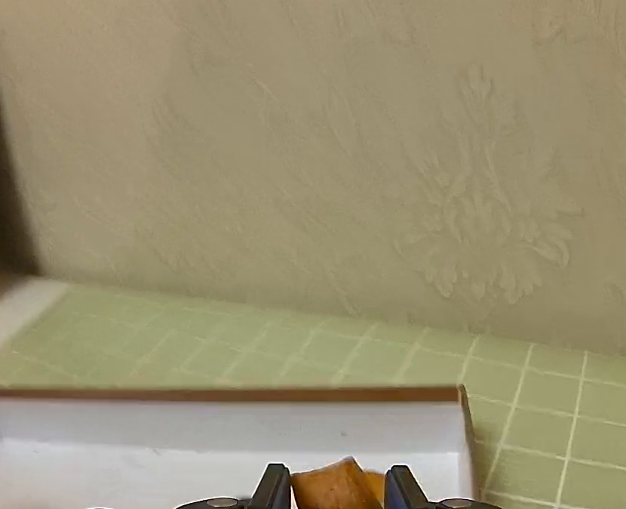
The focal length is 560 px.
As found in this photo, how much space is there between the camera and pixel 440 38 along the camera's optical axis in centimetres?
34.4

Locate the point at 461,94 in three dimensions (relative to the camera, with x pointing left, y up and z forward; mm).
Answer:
(-96, 107, 352)

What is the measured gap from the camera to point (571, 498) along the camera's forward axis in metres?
0.238

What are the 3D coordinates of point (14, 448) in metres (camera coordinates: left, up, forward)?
(0.207, -0.124, 0.332)

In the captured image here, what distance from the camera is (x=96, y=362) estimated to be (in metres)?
0.414

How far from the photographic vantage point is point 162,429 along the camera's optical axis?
30.7 centimetres

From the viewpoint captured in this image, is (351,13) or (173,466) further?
(351,13)

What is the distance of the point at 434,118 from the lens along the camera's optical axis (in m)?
0.368

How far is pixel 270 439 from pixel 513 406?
0.469 ft

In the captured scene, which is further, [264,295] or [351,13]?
[264,295]

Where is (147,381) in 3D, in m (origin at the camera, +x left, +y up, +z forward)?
(0.118, -0.087, 0.381)

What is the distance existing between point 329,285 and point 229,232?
0.329 ft

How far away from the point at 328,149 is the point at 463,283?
5.49 inches

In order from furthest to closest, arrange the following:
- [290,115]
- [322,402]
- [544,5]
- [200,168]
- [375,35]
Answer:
[200,168]
[290,115]
[375,35]
[544,5]
[322,402]

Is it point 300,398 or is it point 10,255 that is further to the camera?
point 10,255

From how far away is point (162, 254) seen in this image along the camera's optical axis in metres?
0.536

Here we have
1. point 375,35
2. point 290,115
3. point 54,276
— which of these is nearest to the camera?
point 375,35

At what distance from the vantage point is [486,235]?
1.248ft

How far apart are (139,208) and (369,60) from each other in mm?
272

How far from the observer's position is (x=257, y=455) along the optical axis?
29.8 cm

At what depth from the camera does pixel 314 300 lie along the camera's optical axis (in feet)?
1.551

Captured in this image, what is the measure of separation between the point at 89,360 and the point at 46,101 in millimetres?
295

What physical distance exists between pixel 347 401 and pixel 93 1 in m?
0.423
